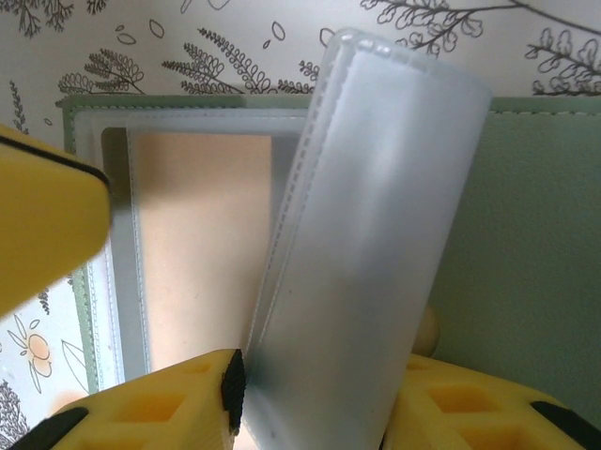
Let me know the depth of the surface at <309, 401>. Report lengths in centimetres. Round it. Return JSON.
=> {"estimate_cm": 9}
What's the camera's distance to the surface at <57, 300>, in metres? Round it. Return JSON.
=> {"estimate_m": 0.13}
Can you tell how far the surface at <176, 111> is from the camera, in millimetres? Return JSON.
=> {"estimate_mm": 98}
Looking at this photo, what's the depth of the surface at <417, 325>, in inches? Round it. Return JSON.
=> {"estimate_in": 3}
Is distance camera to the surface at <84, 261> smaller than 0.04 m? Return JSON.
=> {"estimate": false}
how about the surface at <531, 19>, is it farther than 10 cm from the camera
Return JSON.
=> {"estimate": false}
